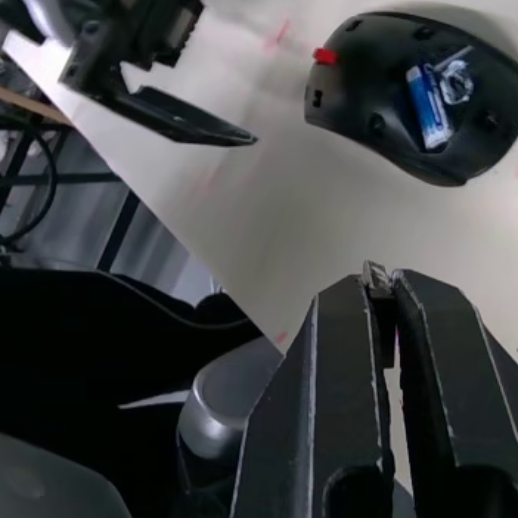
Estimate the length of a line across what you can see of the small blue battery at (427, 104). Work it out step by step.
Real size ≈ 3.2 cm
Edge pixels: (416, 66), (441, 147)
Apparent size = √((441 - 416)² + (147 - 66)²) = 85 px
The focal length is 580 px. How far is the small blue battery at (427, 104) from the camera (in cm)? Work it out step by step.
Distance from the camera = focal length · real size / apparent size = 580 · 3.2 / 85 = 21.8 cm
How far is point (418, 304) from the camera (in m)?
0.080
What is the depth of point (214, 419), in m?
0.431
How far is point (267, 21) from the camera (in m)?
0.330
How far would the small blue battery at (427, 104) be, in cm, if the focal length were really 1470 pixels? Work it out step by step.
Distance from the camera = focal length · real size / apparent size = 1470 · 3.2 / 85 = 55.3 cm
